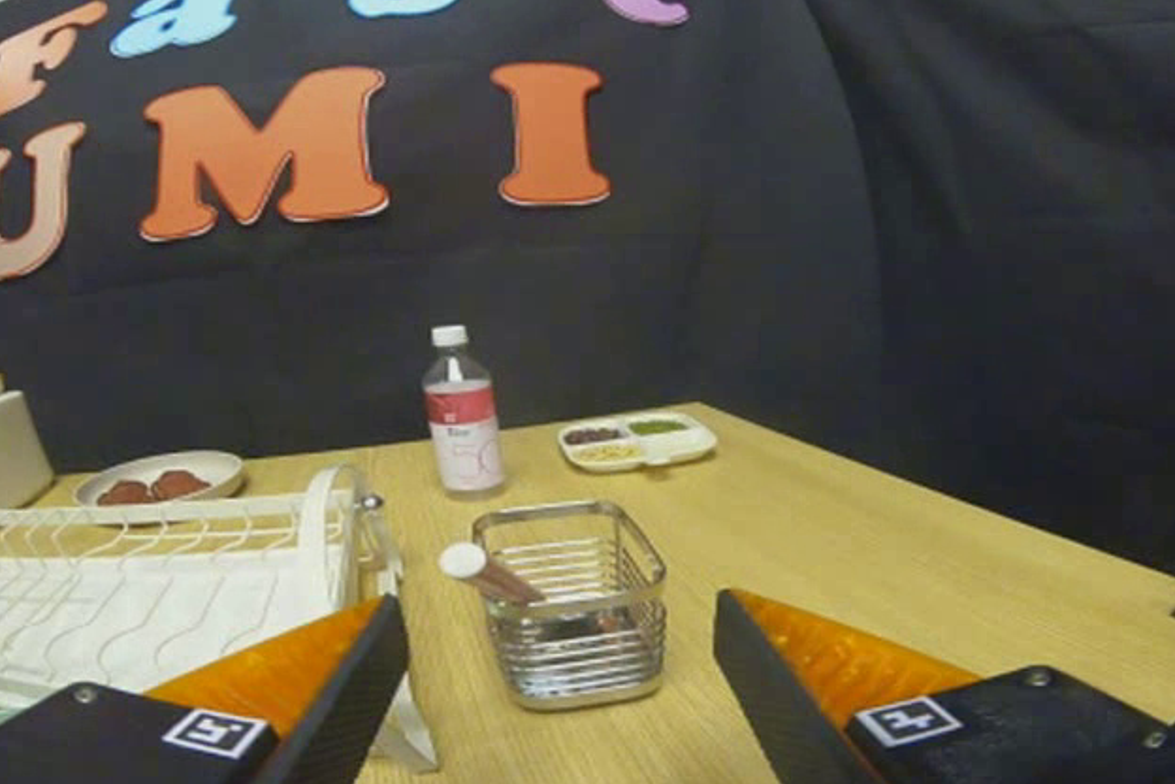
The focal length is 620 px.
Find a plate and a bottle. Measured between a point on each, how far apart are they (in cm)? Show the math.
Plate: at (658, 438), depth ≈ 63.8 cm
Bottle: at (456, 385), depth ≈ 52.8 cm
Gap across the image ≈ 20.7 cm
Depth gap = 63.8 − 52.8 = 11.0 cm
Straight-line distance = √(gap across the image² + depth gap²) = √(20.7² + 11.0²) = 23.4 cm
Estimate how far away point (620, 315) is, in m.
0.841
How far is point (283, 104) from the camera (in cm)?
70.4
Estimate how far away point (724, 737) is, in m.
0.218
